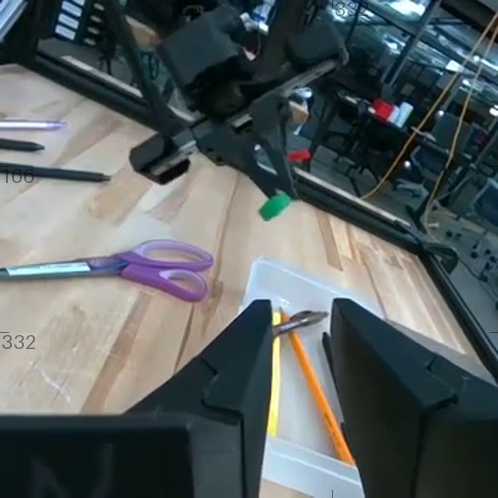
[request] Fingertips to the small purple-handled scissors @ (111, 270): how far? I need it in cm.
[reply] 28
